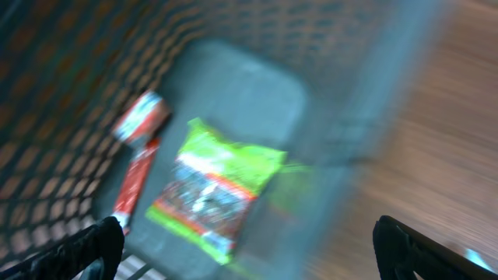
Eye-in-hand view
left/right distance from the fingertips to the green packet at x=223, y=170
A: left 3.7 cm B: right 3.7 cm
A

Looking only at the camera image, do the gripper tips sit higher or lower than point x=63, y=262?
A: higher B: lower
A

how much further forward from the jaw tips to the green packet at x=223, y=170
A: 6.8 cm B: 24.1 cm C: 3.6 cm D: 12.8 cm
B

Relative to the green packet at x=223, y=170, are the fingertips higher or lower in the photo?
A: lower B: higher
A

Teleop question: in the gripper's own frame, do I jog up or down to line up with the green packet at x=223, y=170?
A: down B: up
A

